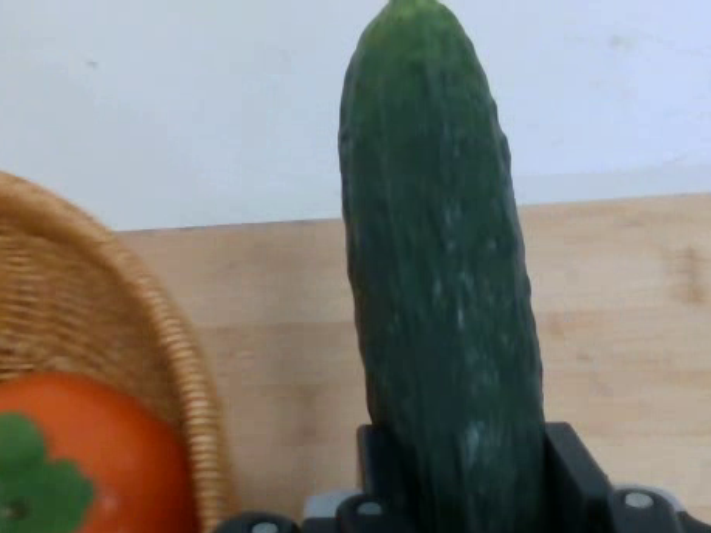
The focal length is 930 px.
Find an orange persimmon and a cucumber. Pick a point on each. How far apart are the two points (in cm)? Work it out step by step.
Orange persimmon: at (54, 504), depth ≈ 27.8 cm
Cucumber: at (443, 310), depth ≈ 17.5 cm
Offset across the image ≈ 11.3 cm
Depth offset = 27.8 - 17.5 = 10.3 cm
Straight-line distance = √(offset across the image² + depth offset²) = √(11.3² + 10.3²) = 15.3 cm
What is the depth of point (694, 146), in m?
0.358
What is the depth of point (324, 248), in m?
0.360
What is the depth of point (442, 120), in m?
0.181
